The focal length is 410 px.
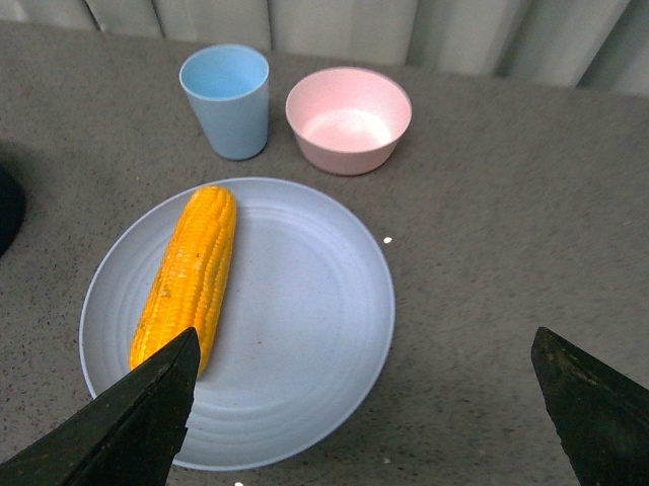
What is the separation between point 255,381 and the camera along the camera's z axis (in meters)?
0.285

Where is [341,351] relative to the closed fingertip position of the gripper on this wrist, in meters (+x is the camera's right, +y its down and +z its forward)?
(0.004, 0.054, 0.195)

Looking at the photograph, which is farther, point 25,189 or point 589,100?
point 589,100

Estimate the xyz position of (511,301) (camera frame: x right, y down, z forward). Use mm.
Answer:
(151, 43, 325)

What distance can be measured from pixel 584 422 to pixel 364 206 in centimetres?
30.3

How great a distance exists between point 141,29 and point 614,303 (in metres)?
0.604

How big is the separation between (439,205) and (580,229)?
12.9 cm

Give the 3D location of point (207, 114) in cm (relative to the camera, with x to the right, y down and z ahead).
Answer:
(-10.1, -11.5, 34.7)

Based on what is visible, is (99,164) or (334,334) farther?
(99,164)

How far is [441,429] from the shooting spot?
0.901 feet

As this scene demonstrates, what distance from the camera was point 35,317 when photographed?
314 mm

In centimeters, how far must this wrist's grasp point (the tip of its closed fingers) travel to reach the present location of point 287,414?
19.5

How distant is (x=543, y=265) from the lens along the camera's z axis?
0.343 metres

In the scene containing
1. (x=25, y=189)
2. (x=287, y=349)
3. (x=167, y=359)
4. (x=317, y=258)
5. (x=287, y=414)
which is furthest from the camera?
(x=25, y=189)

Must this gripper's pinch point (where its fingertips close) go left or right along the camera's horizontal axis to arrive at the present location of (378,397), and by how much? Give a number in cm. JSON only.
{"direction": "right", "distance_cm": 3.0}

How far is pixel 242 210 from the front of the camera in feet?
1.174

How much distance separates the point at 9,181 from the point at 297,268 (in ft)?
0.892

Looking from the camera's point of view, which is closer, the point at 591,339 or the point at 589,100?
the point at 591,339

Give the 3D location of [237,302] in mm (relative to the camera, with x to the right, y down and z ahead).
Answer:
(-68, 43, 316)

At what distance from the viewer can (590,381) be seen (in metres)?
0.078

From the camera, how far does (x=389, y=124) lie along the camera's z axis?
0.404m

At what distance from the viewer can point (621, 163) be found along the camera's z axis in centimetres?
41.1

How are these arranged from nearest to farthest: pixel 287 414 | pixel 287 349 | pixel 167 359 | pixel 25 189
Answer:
pixel 167 359 < pixel 287 414 < pixel 287 349 < pixel 25 189

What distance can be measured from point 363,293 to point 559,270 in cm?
17.3

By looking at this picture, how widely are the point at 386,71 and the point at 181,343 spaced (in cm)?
47.2

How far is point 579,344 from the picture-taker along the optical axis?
307 millimetres

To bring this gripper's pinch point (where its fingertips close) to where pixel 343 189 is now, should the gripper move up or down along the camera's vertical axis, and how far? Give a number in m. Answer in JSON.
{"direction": "up", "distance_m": 0.078}
